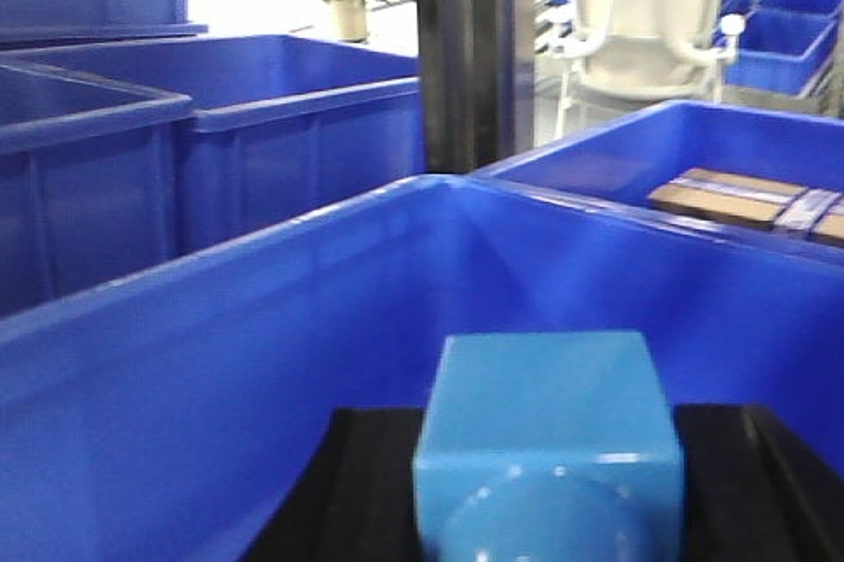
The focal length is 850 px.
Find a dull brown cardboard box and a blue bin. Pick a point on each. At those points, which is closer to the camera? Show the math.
Dull brown cardboard box: pixel (710, 195), depth ≈ 87.7 cm
Blue bin: pixel (167, 395), depth ≈ 40.1 cm
Compare the depths: 40.1 < 87.7
Closer: blue bin
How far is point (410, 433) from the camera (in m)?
0.10
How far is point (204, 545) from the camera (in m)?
0.44
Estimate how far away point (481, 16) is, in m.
0.83
